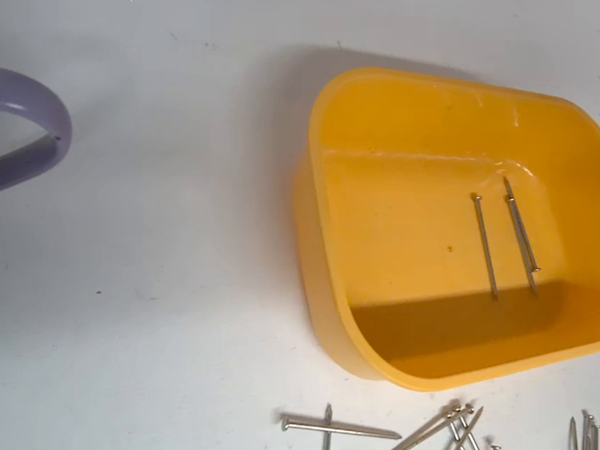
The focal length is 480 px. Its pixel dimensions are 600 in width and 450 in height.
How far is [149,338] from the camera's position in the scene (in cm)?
24.5

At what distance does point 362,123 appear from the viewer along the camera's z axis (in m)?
0.298

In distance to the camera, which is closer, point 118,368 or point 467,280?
point 118,368

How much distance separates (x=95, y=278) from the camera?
24.7 centimetres

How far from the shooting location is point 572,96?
0.436 meters

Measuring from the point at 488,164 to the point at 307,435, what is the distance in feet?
0.768

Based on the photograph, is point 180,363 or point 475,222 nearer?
point 180,363

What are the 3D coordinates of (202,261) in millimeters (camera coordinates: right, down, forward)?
(-49, 19, 267)

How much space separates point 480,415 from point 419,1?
308mm

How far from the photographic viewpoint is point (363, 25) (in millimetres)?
366

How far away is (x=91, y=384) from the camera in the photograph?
9.11 inches

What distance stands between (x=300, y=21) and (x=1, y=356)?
0.254m

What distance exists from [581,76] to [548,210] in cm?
17.8

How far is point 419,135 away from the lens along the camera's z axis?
32.1 cm

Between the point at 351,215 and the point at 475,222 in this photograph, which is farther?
the point at 475,222

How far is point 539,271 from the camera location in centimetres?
34.3

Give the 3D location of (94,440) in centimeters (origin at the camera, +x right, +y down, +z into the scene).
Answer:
(-8.9, 9.1, 22.4)

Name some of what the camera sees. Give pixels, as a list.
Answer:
- box (448,373)
